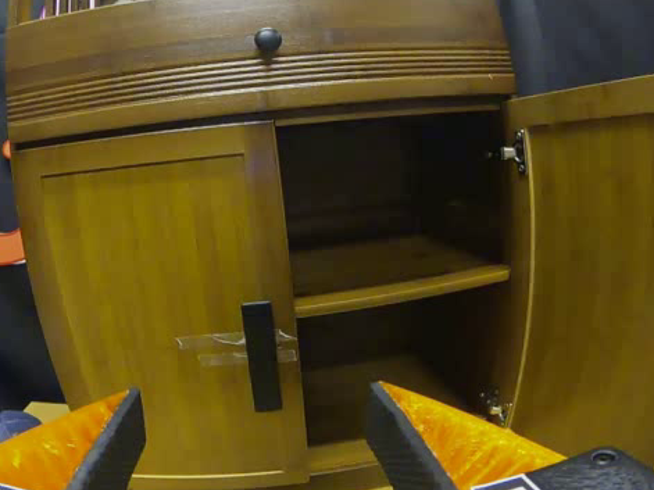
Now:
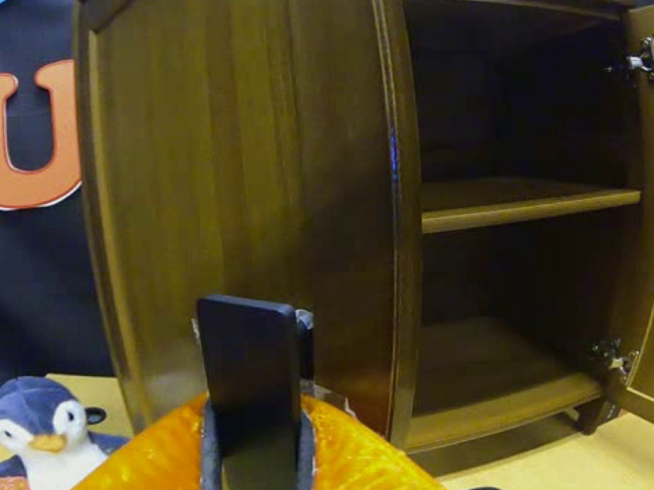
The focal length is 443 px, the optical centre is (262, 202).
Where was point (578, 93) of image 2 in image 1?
[469, 169]
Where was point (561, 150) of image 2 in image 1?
[457, 218]
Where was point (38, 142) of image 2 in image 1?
[8, 208]
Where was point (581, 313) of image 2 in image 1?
[475, 360]
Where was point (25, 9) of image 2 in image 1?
out of view
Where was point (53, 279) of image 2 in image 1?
[30, 323]
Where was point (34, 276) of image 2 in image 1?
[14, 321]
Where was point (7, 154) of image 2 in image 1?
out of view
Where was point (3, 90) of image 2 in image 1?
out of view
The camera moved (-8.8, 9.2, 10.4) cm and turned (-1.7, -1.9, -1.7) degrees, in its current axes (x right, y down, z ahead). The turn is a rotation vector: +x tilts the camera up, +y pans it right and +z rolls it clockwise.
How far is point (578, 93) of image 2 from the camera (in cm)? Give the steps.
In image 1: (469, 169)
Lens distortion: too large to triangulate
Estimated depth ≈ 42.0 cm
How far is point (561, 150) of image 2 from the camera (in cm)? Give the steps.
In image 1: (457, 218)
Lens distortion: too large to triangulate
Estimated depth ≈ 47.5 cm
